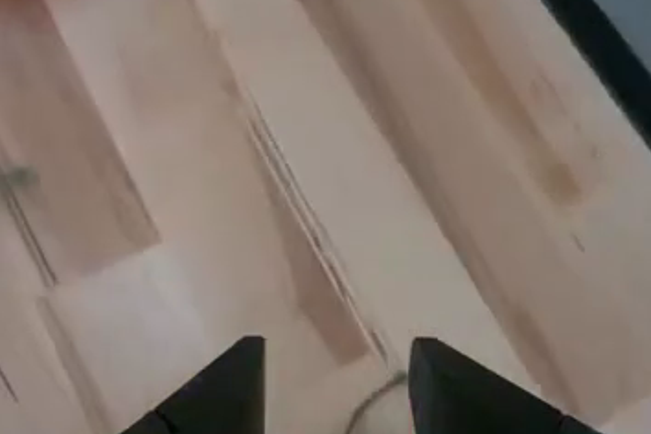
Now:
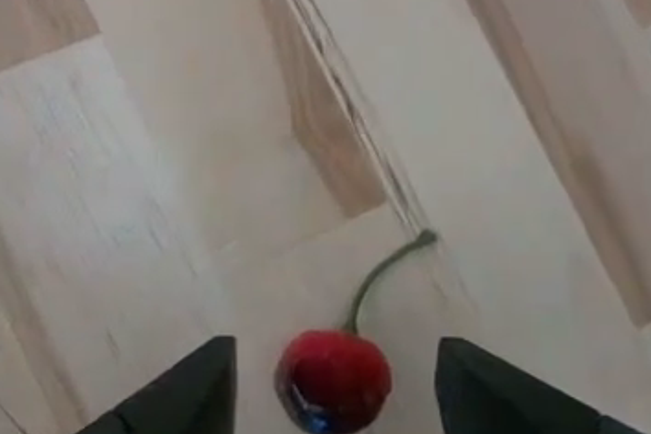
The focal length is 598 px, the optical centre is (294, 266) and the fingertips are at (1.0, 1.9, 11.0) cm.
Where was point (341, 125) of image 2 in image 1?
[333, 299]
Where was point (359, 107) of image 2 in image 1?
[347, 285]
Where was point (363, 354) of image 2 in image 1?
out of view
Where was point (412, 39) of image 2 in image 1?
[385, 233]
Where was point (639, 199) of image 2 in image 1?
[565, 339]
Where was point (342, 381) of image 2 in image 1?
out of view
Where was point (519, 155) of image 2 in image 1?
[469, 315]
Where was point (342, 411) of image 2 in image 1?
out of view
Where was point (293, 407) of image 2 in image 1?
out of view
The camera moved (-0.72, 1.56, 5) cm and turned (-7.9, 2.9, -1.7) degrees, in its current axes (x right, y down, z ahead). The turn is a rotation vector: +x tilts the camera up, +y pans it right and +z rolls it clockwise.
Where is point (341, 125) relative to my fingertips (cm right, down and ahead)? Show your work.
In image 1: (333, 299)
Lens distortion: small
Corrected for the turn = (333, 299) rotated by (7.9, -2.9, 1.7) degrees = (303, 217)
Disparity in y = 217 - 125 = 92 px
Pixels from centre = 217 - 266 = -49 px
Depth = (focal length · move down - pixels from centre · move ahead) / disparity = (598 · 1.56 - (-49) · 5) / 92 = (932.88 - (-245)) / 92 = 1177.88 / 92 = 12.8 cm
Right of the camera = (x - centre x) · depth / focal length = (341 - 294) · 12.8 / 598 = 1.0 cm
Down from the camera = (y - centre y) · depth / focal length = (125 - 266) · 12.8 / 598 = -3.0 cm
Offset = (right, down, depth) - fingertips = (1.0, -3.0, 12.8) - (1.0, 1.9, 11.0) = (0.0, -4.9, 1.8) cm
Between the fingers? no
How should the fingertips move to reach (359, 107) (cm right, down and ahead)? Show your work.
In image 1: (347, 285)
Lens distortion: small
Corrected for the turn = (347, 285) rotated by (7.9, -2.9, 1.7) degrees = (317, 203)
Disparity in y = 203 - 107 = 96 px
Pixels from centre = 203 - 266 = -63 px
Depth = (focal length · move down - pixels from centre · move ahead) / disparity = (598 · 1.56 - (-63) · 5) / 96 = (932.88 - (-315)) / 96 = 1247.88 / 96 = 13.0 cm
Right of the camera = (x - centre x) · depth / focal length = (359 - 294) · 13.0 / 598 = 1.4 cm
Down from the camera = (y - centre y) · depth / focal length = (107 - 266) · 13.0 / 598 = -3.5 cm
Offset = (right, down, depth) - fingertips = (1.4, -3.5, 13.0) - (1.0, 1.9, 11.0) = (0.4, -5.4, 2.0) cm
Between the fingers? no
